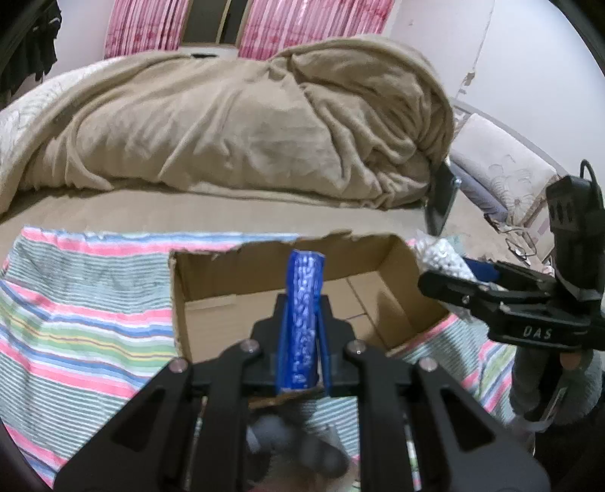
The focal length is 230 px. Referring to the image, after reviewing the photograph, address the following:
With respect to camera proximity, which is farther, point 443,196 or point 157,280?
point 443,196

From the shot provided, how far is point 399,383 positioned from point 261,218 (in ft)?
1.113

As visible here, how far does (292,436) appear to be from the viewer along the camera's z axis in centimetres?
13.0

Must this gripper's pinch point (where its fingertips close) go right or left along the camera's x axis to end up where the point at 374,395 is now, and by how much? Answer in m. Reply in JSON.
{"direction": "right", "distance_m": 0.021}

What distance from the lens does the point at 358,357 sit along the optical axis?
0.232 feet

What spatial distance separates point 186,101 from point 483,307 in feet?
1.528

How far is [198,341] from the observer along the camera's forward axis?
18.0 cm

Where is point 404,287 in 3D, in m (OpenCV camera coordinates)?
(0.130, 0.054, 0.267)

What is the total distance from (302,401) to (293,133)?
1.274 feet

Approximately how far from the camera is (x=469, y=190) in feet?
3.238

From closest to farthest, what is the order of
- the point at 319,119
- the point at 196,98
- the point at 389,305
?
the point at 389,305 → the point at 196,98 → the point at 319,119

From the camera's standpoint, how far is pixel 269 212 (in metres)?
0.391

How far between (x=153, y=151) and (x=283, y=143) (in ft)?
0.728

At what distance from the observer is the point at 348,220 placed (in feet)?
1.480

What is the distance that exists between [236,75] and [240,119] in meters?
0.222

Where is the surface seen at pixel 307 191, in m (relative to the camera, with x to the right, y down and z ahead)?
(0.014, -0.105, 0.452)

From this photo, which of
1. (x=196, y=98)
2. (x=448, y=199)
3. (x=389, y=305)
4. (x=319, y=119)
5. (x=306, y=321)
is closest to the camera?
(x=306, y=321)

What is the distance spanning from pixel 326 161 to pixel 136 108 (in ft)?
1.183

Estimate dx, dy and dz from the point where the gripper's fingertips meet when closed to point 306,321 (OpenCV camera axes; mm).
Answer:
(3, 1, -25)

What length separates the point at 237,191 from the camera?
0.395 m

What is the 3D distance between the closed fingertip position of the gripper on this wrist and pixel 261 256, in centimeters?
8.7

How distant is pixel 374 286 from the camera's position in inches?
11.35

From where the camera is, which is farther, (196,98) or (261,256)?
(196,98)

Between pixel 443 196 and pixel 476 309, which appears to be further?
pixel 443 196

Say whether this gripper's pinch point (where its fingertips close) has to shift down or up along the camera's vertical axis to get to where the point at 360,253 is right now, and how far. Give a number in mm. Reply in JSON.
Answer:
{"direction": "up", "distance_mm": 25}

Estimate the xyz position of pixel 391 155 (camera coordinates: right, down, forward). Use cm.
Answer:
(19.9, -19.6, 45.7)

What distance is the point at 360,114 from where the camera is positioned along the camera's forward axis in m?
0.408
